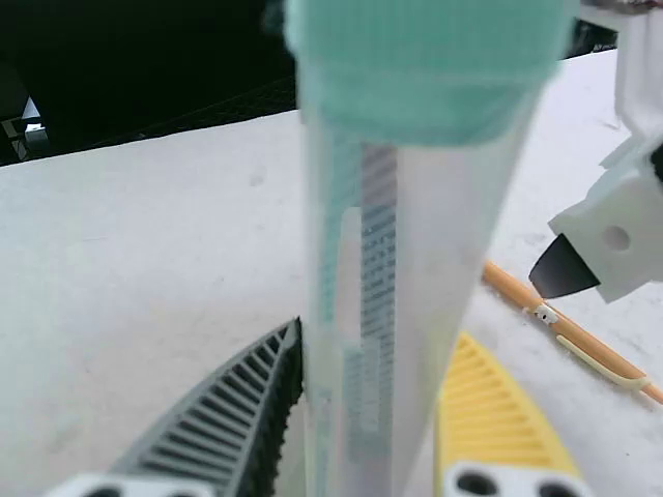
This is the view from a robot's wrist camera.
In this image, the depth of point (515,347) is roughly 27.8 cm.
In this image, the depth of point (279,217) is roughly 37.7 cm.
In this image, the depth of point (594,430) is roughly 24.0 cm.
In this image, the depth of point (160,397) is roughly 26.0 cm.
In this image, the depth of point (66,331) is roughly 29.6 cm.
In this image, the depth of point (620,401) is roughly 25.1 cm.
